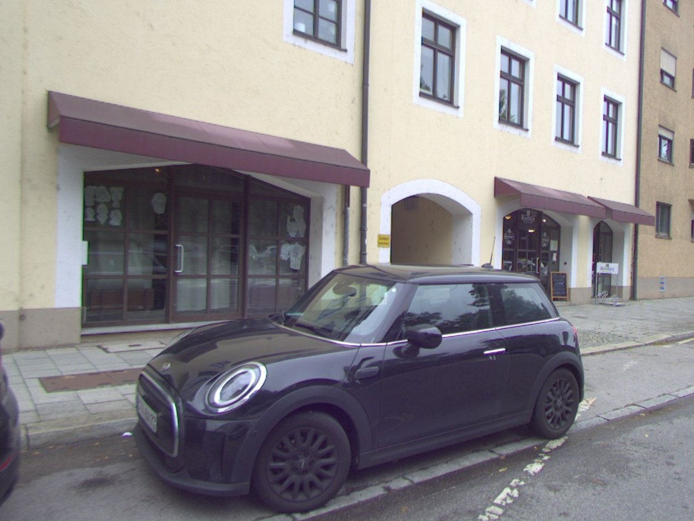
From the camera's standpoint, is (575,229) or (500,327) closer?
(500,327)

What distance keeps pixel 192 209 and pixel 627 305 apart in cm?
1261

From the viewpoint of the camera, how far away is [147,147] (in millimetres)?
7390

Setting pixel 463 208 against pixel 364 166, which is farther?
pixel 463 208

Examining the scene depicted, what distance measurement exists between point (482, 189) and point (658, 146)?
10.3 meters

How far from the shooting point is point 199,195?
9.09m

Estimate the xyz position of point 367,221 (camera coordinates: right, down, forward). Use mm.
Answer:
(435, -751, 10795)

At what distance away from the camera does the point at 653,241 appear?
1887 cm

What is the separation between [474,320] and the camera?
4.41 m

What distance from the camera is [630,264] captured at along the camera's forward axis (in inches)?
701

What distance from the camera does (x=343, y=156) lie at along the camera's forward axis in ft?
32.1

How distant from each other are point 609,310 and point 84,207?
12.4 metres

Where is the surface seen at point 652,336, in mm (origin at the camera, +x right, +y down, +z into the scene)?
(5864, 1404, 9997)

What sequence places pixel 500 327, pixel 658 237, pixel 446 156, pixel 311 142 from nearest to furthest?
pixel 500 327 < pixel 311 142 < pixel 446 156 < pixel 658 237

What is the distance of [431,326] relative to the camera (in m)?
4.81

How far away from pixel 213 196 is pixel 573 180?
10.9 m

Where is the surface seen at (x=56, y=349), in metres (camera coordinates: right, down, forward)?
(-3.70, 1.10, 7.25)

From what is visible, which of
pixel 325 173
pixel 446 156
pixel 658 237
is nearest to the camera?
pixel 325 173

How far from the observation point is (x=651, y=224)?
18685 millimetres

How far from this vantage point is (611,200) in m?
16.2

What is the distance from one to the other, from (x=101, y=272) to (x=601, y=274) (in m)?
14.9

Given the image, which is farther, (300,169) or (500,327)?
(300,169)

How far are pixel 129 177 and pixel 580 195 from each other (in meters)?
11.7
